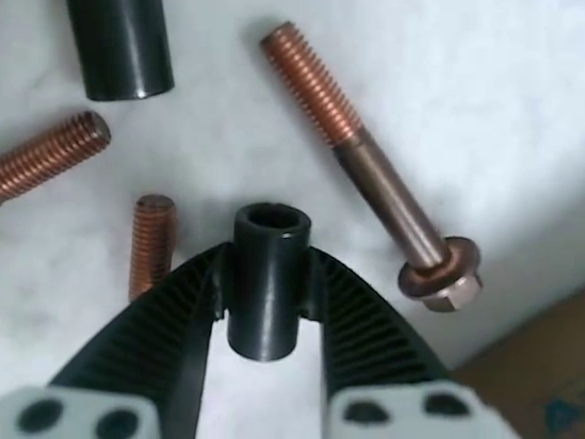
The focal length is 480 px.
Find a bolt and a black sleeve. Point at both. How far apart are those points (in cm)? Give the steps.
Bolt: pixel (369, 166), depth: about 9.9 cm
Black sleeve: pixel (271, 299), depth: about 10.5 cm
Offset across the image: about 3.5 cm
Depth offset = 10.5 - 9.9 = 0.6 cm
Straight-line distance = sqrt(offset across the image^2 + depth offset^2) = sqrt(3.5^2 + 0.6^2) = 3.6 cm
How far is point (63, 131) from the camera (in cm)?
9.5
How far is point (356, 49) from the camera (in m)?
0.098
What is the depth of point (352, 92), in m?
0.101
